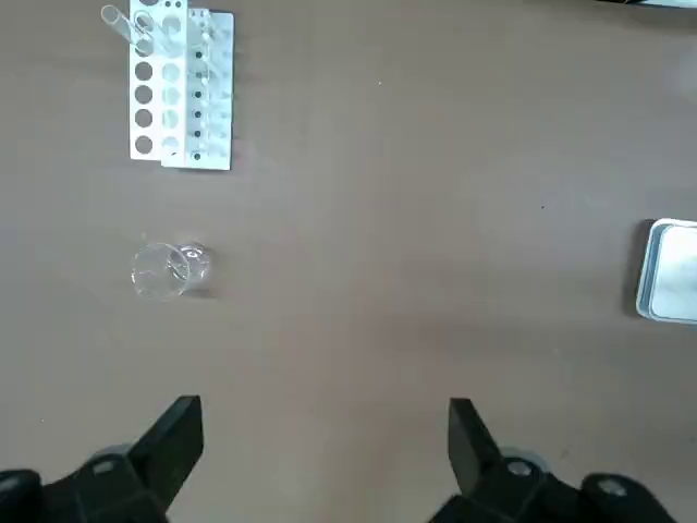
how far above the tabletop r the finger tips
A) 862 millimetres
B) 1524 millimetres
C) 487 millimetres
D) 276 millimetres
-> C
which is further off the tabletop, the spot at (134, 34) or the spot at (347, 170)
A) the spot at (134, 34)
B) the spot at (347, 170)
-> A
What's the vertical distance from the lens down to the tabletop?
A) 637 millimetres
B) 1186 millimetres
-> A
